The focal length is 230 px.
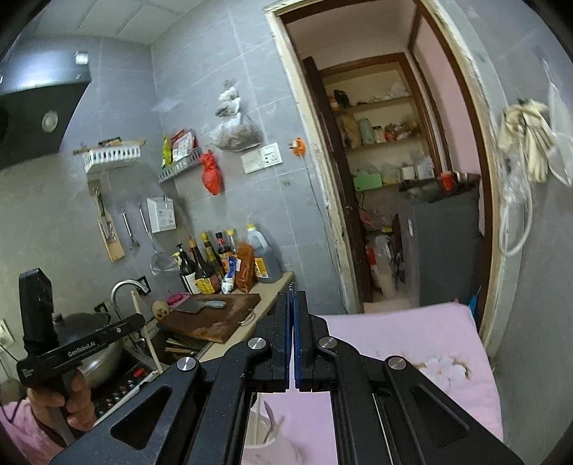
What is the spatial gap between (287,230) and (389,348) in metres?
0.624

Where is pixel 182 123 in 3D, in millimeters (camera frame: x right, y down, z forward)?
(-518, -554, 957)

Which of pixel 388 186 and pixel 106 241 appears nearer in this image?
pixel 106 241

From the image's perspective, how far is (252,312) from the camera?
0.721 metres

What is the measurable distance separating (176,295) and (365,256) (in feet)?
4.360

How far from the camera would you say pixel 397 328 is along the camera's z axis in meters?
0.464

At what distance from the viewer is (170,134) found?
1004 mm

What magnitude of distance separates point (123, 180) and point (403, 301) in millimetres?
2006

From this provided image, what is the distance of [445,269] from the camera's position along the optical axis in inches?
41.36

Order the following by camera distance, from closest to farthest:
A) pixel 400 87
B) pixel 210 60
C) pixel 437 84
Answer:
pixel 210 60, pixel 437 84, pixel 400 87

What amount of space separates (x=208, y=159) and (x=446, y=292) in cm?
148.5

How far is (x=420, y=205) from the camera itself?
101.7 centimetres

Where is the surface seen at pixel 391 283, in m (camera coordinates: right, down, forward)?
(0.877, 0.416, 1.711)

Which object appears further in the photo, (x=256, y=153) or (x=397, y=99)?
(x=397, y=99)

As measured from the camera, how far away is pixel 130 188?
832mm

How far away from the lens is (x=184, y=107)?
925mm

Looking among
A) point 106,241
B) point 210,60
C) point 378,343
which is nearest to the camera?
point 378,343

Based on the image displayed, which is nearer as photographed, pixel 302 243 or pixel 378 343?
pixel 378 343

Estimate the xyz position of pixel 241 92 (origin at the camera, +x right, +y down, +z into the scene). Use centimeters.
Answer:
(-19.1, -59.8, 81.2)

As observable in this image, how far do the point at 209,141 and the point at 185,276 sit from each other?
62.1cm

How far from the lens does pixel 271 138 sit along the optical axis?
837 mm

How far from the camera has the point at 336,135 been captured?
1.517 meters

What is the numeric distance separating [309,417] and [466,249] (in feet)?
3.975
